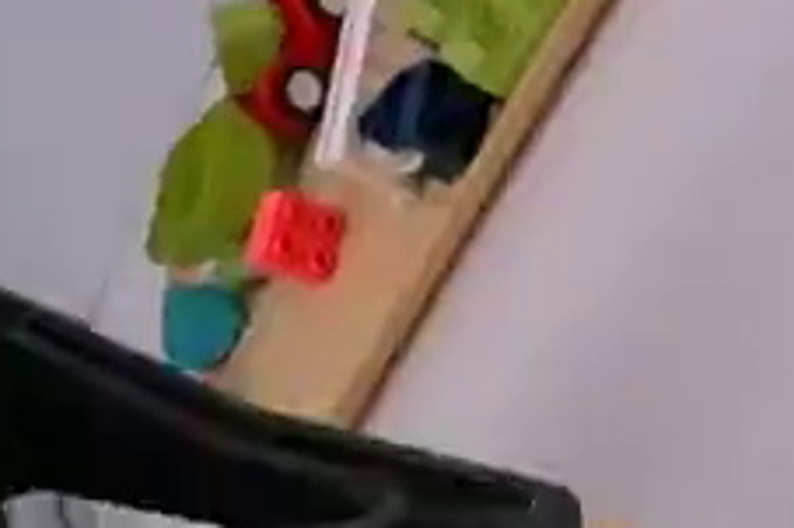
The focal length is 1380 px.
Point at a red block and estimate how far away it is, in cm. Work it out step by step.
Pixel: (295, 239)
Edges: (253, 224), (337, 249)
Size in pixels = √((337 - 253)² + (249 - 224)²) = 88 px
True size ≈ 3.6 cm
Distance = focal length · true size / size in pixels = 1380 · 3.6 / 88 = 56.5 cm
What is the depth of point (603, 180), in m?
0.441
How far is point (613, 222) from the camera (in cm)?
42.9
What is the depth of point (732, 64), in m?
0.404
